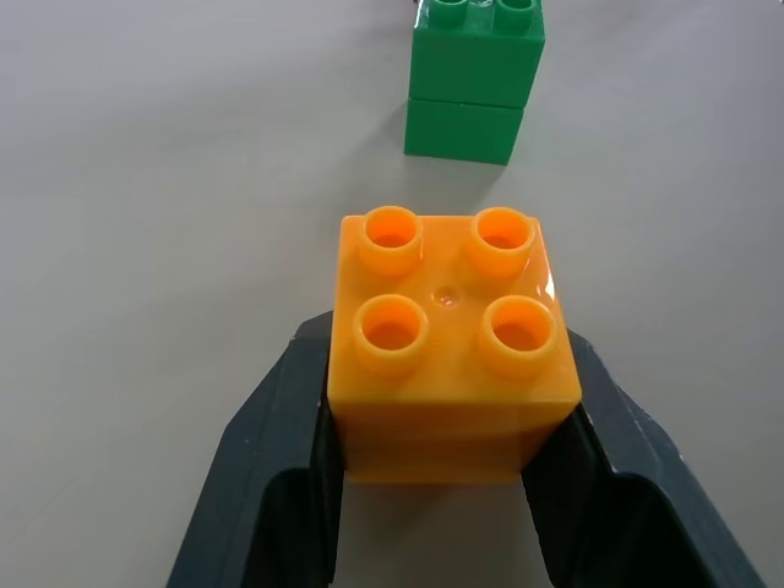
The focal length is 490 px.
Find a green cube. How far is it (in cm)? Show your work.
Pixel: (442, 129)
Endpoints: (407, 126), (515, 137)
Size in the image = √((515 - 407)² + (137 - 126)²) = 109 px
Physical size ≈ 2.9 cm
Distance = focal length × physical size / size in the image = 490 × 2.9 / 109 = 13.0 cm
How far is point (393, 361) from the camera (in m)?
0.062
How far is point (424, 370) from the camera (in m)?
0.066
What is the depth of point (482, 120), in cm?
12.6
